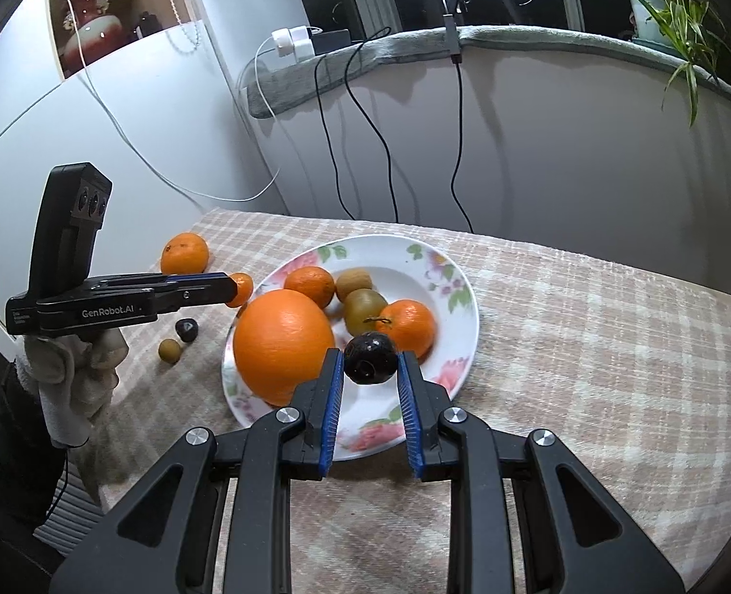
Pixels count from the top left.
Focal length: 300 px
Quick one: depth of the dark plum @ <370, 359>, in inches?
4.7 in
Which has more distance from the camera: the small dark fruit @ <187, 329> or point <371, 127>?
point <371, 127>
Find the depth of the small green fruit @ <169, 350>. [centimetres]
24.5 cm
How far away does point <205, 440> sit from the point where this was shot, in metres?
0.064 m
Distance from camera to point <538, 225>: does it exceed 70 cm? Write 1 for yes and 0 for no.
0
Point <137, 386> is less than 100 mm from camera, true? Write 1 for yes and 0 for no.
0
